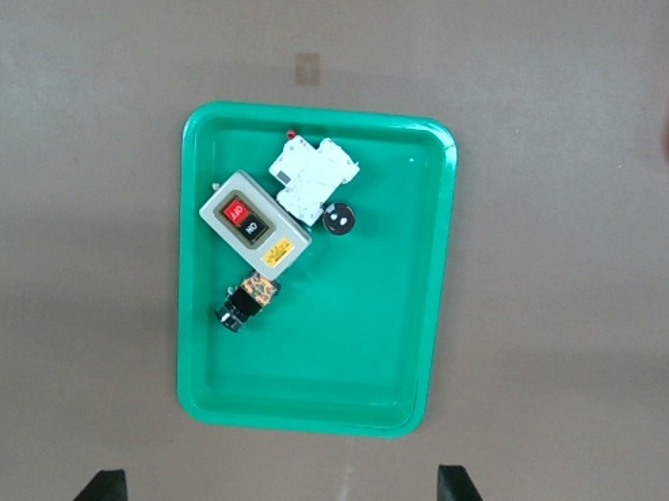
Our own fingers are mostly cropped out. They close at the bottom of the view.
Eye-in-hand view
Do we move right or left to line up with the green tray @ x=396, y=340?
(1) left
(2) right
(2)
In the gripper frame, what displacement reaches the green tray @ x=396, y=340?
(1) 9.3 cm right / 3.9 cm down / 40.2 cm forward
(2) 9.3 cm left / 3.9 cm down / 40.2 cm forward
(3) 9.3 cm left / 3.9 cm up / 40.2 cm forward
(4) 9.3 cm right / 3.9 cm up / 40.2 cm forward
(1)
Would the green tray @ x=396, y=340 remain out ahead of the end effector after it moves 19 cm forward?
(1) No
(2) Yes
(2)
